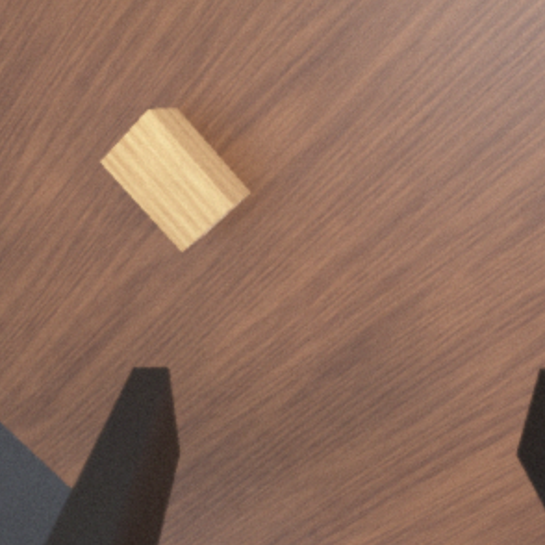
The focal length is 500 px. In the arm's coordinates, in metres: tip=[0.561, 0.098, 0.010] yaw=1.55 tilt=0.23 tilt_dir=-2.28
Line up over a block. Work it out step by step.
Block: at (175, 175)
Where the gripper would land: (364, 266)
Offset right in the picture ≈ -0.063 m
Offset up in the picture ≈ 0.036 m
Picture right, in the arm's axes = (cos(yaw), sin(yaw)) = (cos(1.55), sin(1.55)) = (0.021, 1.000)
Picture up, in the arm's axes = (-sin(yaw), cos(yaw)) = (-1.000, 0.021)
Move = offset right * picture right + offset up * picture up = -0.063 * (0.021, 1.000) + 0.036 * (-1.000, 0.021) = (-0.037, -0.062) m
Goal = tip + move = (0.561, 0.098) + (-0.037, -0.062) = (0.524, 0.036) m
Distance to move = sqrt((-0.037)^2 + (-0.062)^2) = 0.072 m
Lined up before moving (within 0.02 m)? 0.072 >= 0.02, so no
